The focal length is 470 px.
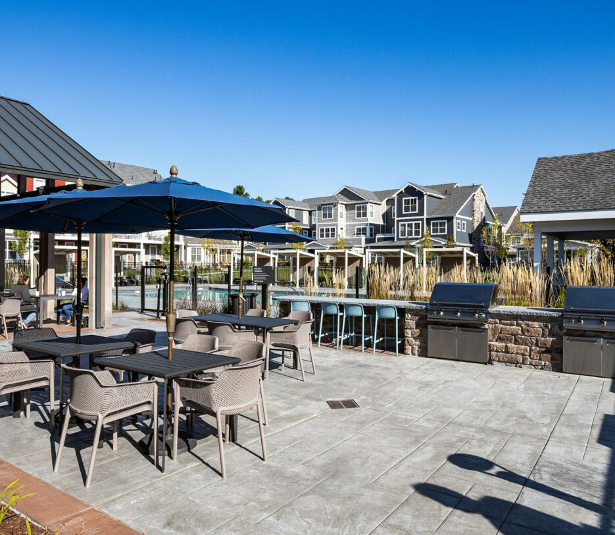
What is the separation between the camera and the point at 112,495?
10.0 ft

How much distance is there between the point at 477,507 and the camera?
9.86 ft

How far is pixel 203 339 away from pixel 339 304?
172 inches

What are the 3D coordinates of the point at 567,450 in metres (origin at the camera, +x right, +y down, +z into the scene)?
(2.19, 1.54, 3.98)

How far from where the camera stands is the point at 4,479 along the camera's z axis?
3.26 m

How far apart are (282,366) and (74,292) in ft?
23.5

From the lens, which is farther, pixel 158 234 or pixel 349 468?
pixel 158 234

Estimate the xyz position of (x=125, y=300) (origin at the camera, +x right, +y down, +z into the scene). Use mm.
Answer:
(-6293, 1140, 16406)

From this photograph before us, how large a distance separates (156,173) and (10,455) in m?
45.3

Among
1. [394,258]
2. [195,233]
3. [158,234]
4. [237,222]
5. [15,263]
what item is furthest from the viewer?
[158,234]

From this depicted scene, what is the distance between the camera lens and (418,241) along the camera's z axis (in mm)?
38656

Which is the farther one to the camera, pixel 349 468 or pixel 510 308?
pixel 510 308

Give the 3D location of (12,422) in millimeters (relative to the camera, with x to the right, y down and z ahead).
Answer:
(-2798, 1465, 4484)

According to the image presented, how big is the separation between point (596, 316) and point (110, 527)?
20.8ft

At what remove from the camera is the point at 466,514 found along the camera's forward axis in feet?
9.54

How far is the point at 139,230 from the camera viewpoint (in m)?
7.22

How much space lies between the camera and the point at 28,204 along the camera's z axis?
5254mm

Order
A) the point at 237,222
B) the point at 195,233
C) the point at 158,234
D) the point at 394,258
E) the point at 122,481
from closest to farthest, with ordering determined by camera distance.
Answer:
1. the point at 122,481
2. the point at 237,222
3. the point at 195,233
4. the point at 394,258
5. the point at 158,234

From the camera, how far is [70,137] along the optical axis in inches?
399

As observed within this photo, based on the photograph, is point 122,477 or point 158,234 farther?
point 158,234

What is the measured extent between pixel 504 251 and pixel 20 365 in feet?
112

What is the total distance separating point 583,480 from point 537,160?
15.8 meters

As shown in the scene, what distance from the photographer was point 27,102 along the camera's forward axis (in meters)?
11.1
